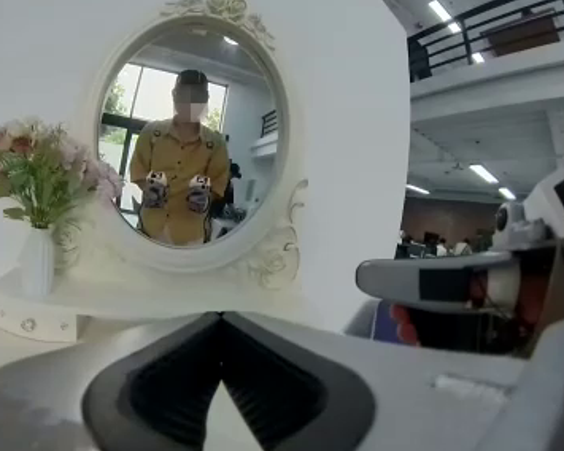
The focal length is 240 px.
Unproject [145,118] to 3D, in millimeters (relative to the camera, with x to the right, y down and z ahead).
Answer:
(-291, -234, 430)

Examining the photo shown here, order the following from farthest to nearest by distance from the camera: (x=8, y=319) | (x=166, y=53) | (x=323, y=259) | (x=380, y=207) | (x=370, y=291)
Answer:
(x=380, y=207), (x=323, y=259), (x=166, y=53), (x=8, y=319), (x=370, y=291)

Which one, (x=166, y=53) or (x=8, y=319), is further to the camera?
(x=166, y=53)

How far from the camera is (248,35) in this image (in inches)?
19.04

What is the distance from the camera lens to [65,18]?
0.869ft

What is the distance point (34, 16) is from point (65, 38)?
0.12 m

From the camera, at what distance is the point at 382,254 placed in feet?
3.19

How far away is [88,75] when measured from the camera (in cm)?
31.9

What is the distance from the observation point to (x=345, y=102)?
2.328 ft

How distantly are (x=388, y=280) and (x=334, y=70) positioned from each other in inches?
28.10

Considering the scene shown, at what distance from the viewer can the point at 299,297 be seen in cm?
68.1

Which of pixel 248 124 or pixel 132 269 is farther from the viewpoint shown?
pixel 248 124

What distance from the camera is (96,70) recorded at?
32.5 centimetres

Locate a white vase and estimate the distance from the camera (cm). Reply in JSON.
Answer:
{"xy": [35, 262], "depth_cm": 27.1}

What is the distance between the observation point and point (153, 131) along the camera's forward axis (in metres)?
0.45

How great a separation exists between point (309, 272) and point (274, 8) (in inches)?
29.74

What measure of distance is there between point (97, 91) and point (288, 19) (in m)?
0.55

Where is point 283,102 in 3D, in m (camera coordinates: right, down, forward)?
(0.016, -0.312, 0.574)
